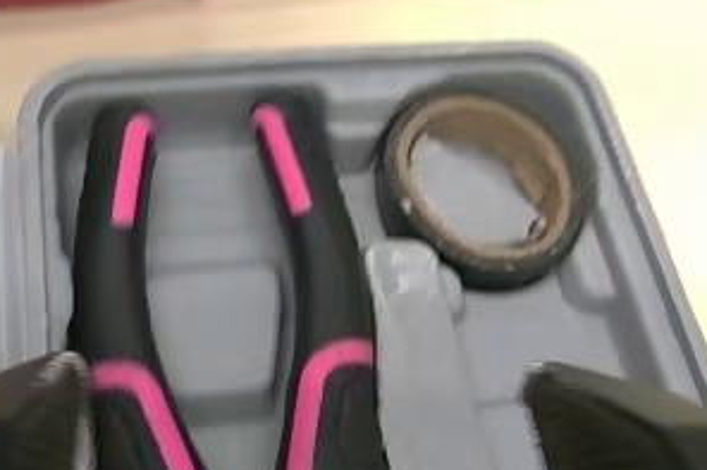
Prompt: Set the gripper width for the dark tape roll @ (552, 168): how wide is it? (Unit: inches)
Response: Around 1.7 inches across.

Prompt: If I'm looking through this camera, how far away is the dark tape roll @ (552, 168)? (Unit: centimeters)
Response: Depth: 19.2 centimeters.

